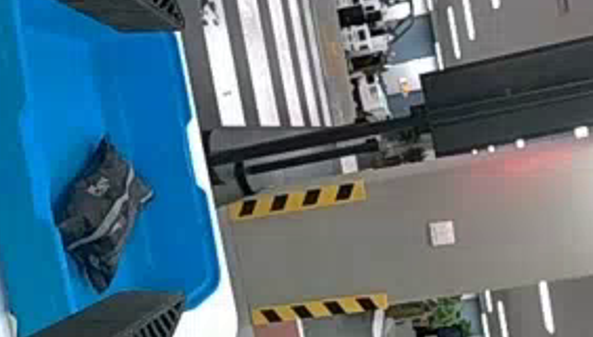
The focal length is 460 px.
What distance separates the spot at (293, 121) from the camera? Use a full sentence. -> From the lens, the spot at (293, 121) is about 4.40 metres away.
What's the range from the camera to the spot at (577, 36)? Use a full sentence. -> From the look of it, the spot at (577, 36) is 3.78 metres from the camera.
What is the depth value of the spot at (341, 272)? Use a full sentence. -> The camera's distance to the spot at (341, 272) comes out to 2.58 metres.
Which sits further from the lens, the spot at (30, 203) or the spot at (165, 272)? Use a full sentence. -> Of the pair the spot at (165, 272) and the spot at (30, 203), the one farther out is the spot at (165, 272).
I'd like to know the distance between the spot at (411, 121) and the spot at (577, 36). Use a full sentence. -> distance from the spot at (411, 121) to the spot at (577, 36) is roughly 3.12 metres
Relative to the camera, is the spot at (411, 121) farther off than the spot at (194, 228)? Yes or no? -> yes
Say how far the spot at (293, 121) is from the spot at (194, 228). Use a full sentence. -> The real-world distance between the spot at (293, 121) and the spot at (194, 228) is approximately 3.87 metres.
